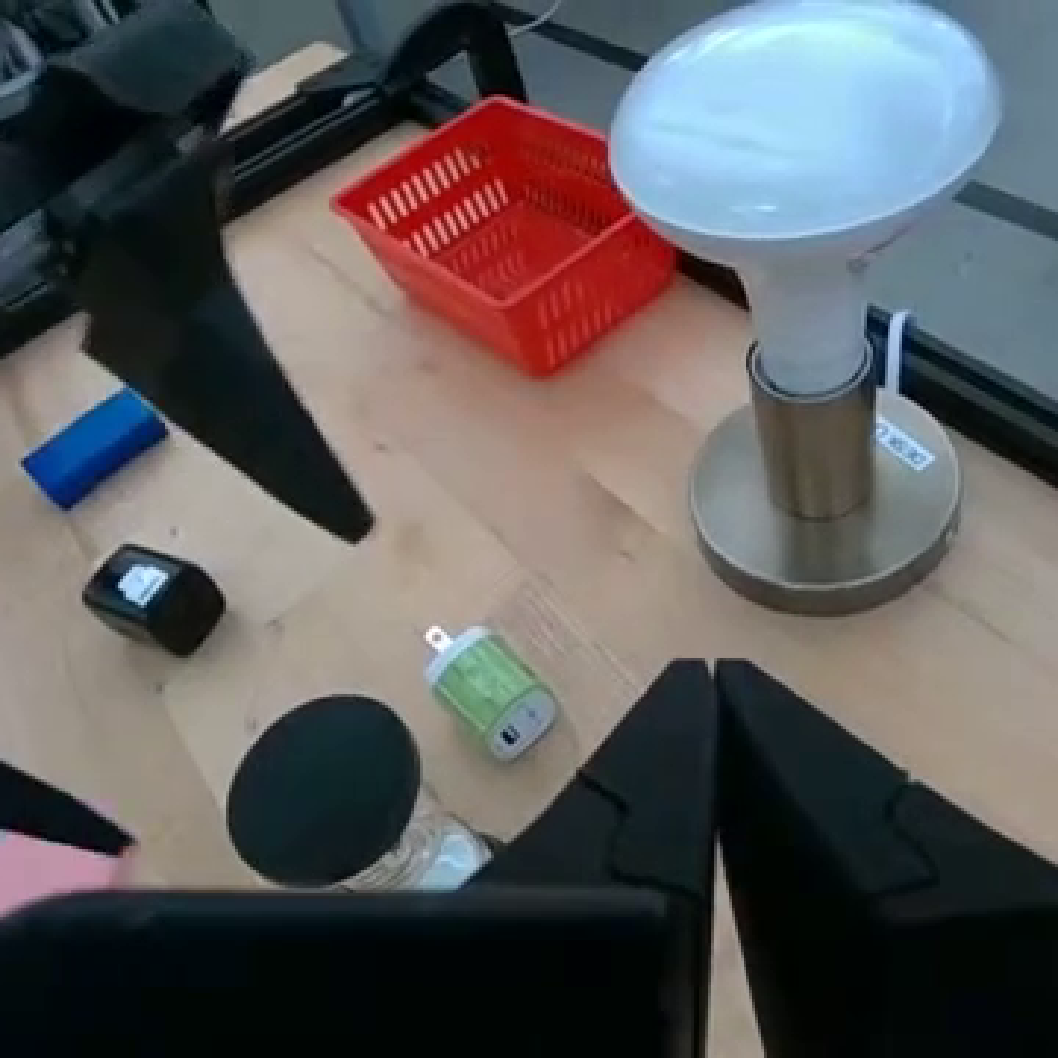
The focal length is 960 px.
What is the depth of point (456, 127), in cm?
49.1
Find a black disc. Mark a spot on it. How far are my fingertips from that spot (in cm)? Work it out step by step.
Where the fingertips would meet: at (710, 695), depth ≈ 10.9 cm
Black disc: at (327, 780), depth ≈ 22.0 cm
Forward = object depth - fingertip depth = 22.0 - 10.9 = 11.1 cm
Right of the fingertips ≈ -7.8 cm
Down from the fingertips ≈ 3.9 cm
Straight-line distance = √(forward² + right² + down²) = √(11.1² + (-7.8)² + 3.9²) = 14.1 cm
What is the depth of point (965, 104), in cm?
21.6
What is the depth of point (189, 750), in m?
0.35
